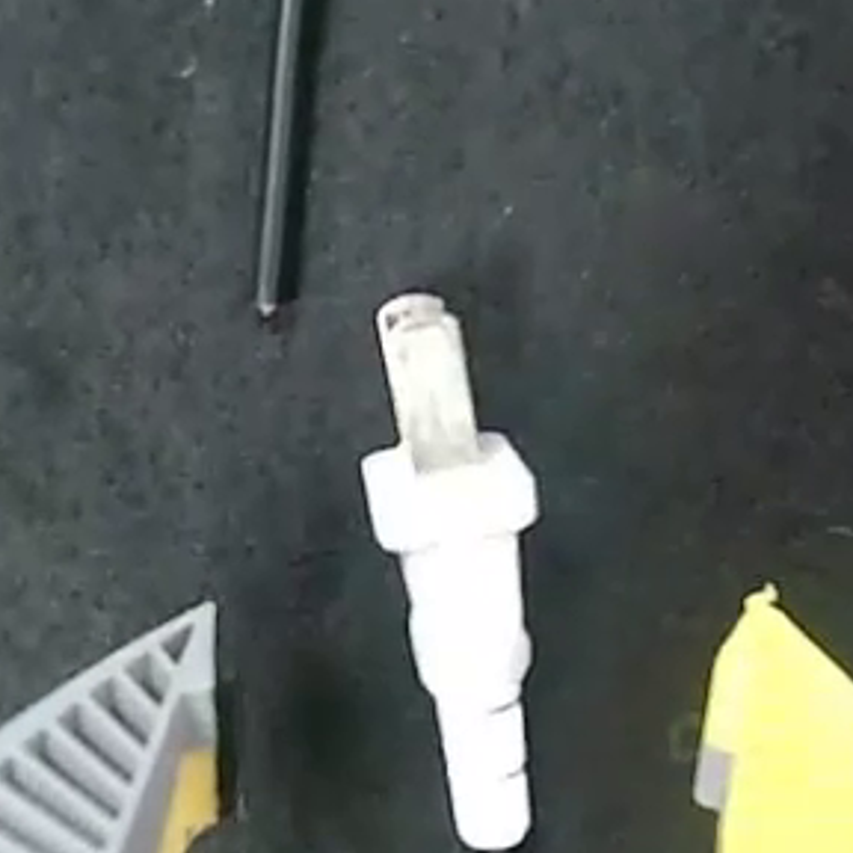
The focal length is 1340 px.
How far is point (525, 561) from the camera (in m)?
0.14
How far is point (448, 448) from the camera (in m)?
0.13
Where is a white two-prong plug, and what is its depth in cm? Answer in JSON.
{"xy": [451, 608], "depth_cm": 12.8}
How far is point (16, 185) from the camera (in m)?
0.14
